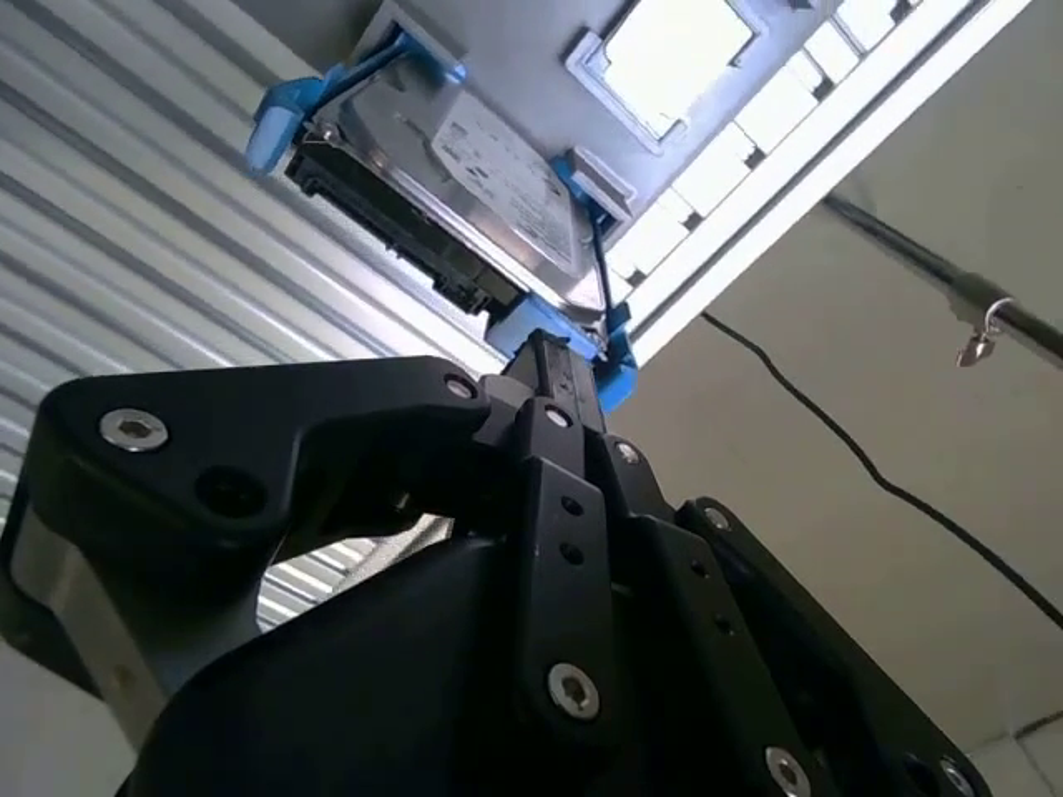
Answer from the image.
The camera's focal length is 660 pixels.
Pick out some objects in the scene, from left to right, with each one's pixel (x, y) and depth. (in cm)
1. silver hard drive: [452, 156], 19.9 cm
2. metal hook: [980, 346], 46.0 cm

